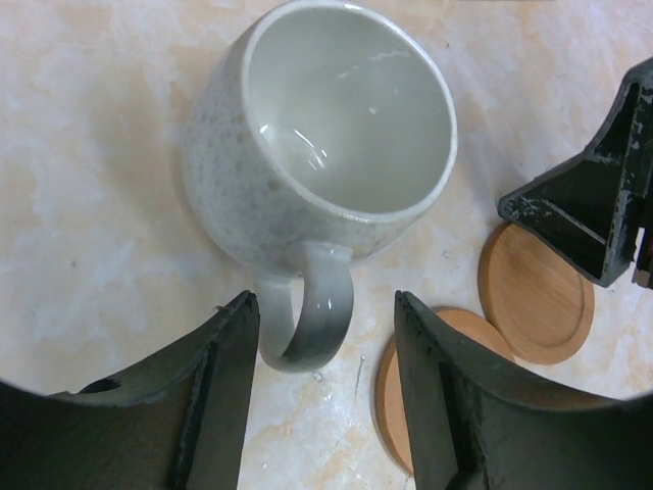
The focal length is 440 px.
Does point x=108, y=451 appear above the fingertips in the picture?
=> No.
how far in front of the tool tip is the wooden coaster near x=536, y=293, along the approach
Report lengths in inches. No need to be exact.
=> The wooden coaster near x=536, y=293: 3in.
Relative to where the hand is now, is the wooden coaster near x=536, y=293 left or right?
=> Hmm, right.
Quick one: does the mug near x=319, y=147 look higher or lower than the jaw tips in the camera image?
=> The mug near x=319, y=147 is higher in the camera image.
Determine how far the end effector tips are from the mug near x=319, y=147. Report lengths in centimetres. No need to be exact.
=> That's about 7cm.
